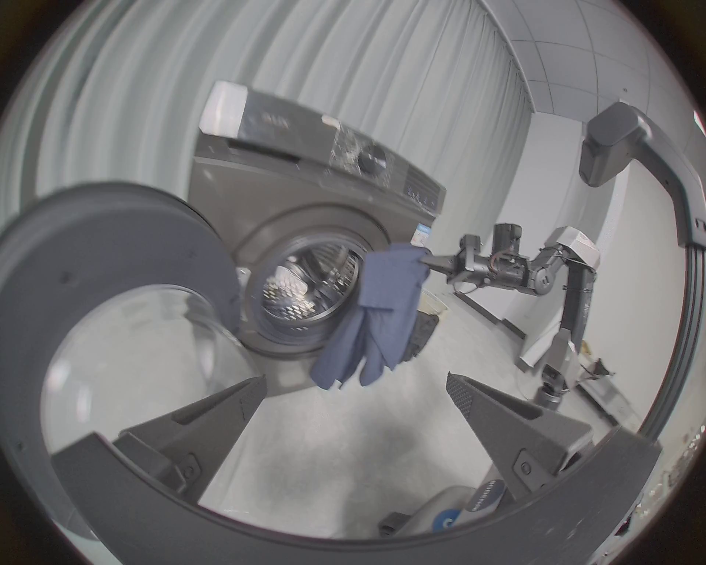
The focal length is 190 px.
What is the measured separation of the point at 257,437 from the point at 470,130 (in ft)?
6.901

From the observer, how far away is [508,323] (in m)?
1.997

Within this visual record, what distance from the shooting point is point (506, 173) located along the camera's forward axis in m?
1.593

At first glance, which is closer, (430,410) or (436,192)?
(436,192)

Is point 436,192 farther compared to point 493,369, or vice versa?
point 493,369

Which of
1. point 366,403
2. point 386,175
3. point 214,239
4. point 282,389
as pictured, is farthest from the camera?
point 366,403

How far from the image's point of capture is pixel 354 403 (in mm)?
711

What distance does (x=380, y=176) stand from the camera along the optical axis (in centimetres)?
35.8

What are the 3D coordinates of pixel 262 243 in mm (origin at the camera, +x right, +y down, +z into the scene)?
(-165, -70, 333)

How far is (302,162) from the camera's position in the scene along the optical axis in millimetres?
278

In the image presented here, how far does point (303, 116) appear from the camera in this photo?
0.240 metres

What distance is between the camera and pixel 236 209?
0.272 meters

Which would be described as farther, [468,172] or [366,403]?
[468,172]

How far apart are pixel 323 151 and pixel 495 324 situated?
9.123 feet

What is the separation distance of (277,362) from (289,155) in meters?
0.511

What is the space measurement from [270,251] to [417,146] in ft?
3.586

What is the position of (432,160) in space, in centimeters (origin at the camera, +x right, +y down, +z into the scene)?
(51.9, -77.4, 104.5)

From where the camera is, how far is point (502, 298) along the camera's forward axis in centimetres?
195.5

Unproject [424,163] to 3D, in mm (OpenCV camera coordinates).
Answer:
(455, -733, 1030)

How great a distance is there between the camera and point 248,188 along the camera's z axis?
0.263 m

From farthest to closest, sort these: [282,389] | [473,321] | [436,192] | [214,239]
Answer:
[473,321] > [282,389] > [436,192] > [214,239]

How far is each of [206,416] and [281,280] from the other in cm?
71.0

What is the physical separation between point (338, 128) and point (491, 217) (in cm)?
233.9
